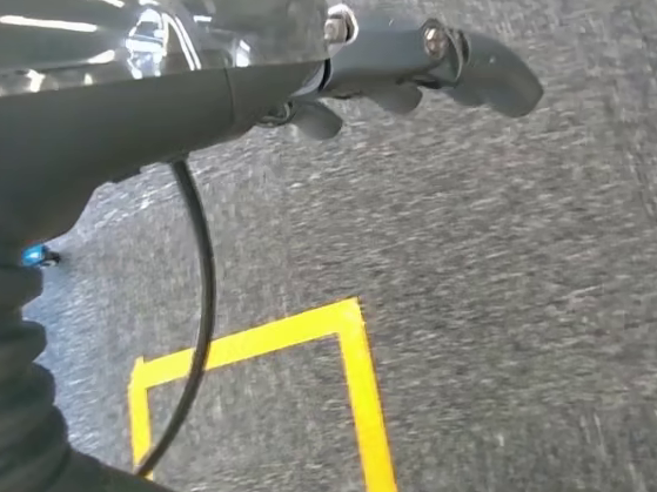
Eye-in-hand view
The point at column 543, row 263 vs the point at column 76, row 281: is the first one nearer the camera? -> yes
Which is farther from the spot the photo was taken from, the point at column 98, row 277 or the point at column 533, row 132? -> the point at column 98, row 277
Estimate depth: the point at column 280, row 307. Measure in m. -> 0.819m
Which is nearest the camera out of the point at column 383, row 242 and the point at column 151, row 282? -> the point at column 383, row 242
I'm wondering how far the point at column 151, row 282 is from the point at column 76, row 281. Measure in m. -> 0.181m
